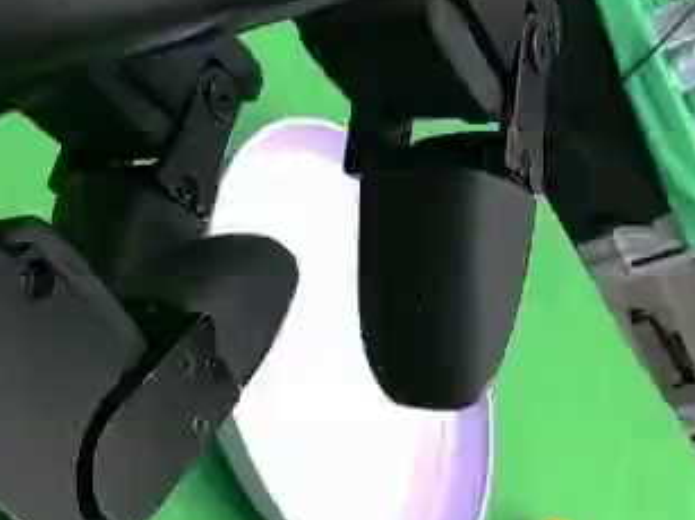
Pixel (614, 369) lies at roughly 0.738 m from the camera.
As the crow flies, pixel (578, 68) to pixel (628, 46) is 0.059 m.
Along the optical axis, pixel (578, 68) is offset behind pixel (419, 498) by 0.568 m.
